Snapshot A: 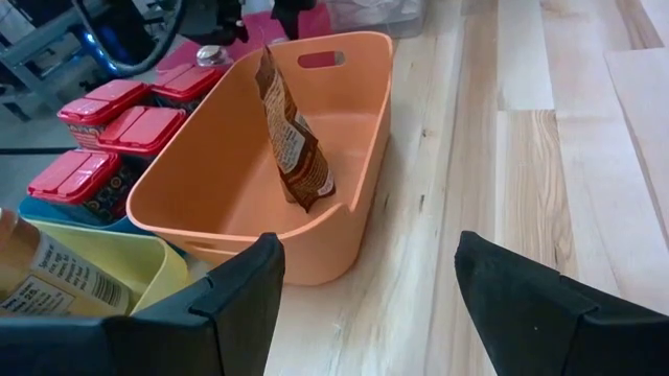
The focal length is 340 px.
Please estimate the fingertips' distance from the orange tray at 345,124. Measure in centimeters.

25.3 cm from the fingertips.

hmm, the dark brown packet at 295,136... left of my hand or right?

The answer is left.

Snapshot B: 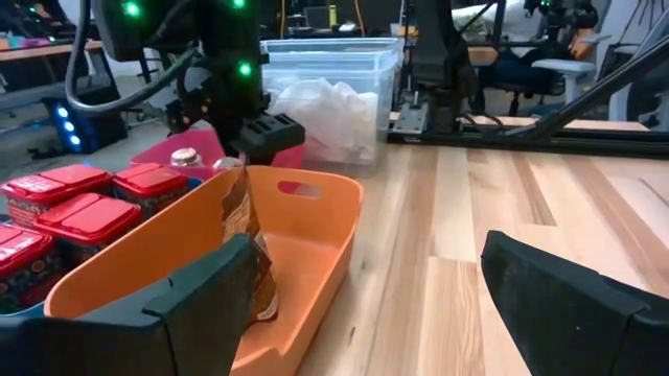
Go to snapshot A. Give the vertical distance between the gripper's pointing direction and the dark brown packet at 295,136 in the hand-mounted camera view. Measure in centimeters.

Shift 0.9 cm up to line up.

